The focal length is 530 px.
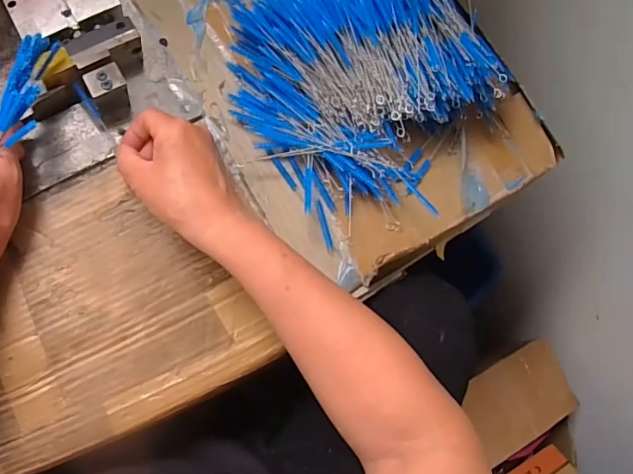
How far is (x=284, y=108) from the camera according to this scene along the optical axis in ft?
1.531

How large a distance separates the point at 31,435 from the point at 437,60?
18.78 inches

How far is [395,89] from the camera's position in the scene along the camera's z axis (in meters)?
0.455

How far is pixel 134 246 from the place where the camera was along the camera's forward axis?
419 millimetres

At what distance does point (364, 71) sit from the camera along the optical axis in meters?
0.461

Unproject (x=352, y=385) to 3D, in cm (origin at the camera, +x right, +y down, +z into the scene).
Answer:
(2.8, 10.0, 35.8)

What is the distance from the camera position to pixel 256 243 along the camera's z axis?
364 mm

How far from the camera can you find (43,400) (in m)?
0.369

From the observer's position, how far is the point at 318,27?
1.506 feet

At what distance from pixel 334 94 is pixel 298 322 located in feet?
0.693

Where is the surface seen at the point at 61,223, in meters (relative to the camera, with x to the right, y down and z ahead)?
(-0.211, -0.012, 0.405)

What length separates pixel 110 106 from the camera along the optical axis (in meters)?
0.423

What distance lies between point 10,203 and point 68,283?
84 millimetres

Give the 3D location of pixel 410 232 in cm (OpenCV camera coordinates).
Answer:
(8.8, -0.4, 48.6)

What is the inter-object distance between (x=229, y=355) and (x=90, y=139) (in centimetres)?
22.1

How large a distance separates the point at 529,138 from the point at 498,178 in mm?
60

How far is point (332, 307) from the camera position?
0.357 meters
